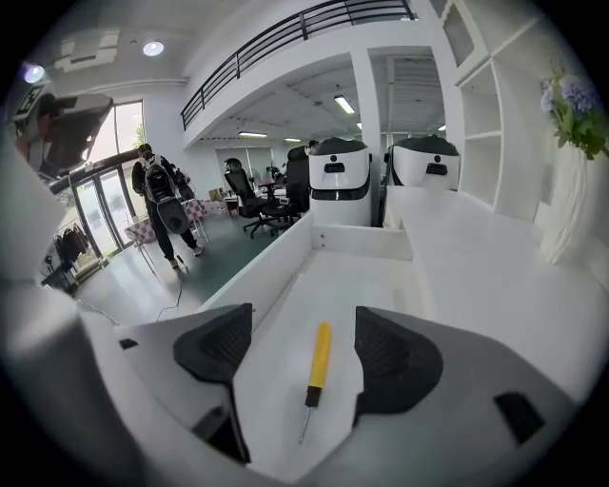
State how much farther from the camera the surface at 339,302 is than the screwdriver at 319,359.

around 3.6 in

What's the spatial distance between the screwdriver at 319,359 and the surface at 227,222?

around 138.6 in

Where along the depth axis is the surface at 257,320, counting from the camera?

around 9.2 in

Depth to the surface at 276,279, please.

around 11.1 in

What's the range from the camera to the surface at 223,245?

around 79.5 in

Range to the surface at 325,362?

around 6.1 in

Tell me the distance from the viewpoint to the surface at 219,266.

around 60.6 in

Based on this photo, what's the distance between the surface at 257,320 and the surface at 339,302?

around 6.1 in

